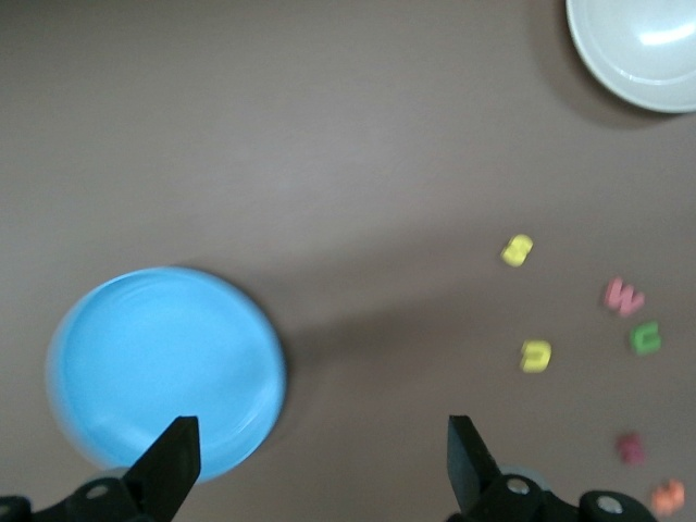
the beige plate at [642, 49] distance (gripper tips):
41 centimetres
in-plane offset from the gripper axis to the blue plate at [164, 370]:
left 16 centimetres and down 5 centimetres
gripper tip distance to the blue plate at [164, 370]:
27 centimetres
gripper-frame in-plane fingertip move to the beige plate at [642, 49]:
right 26 centimetres and up 23 centimetres
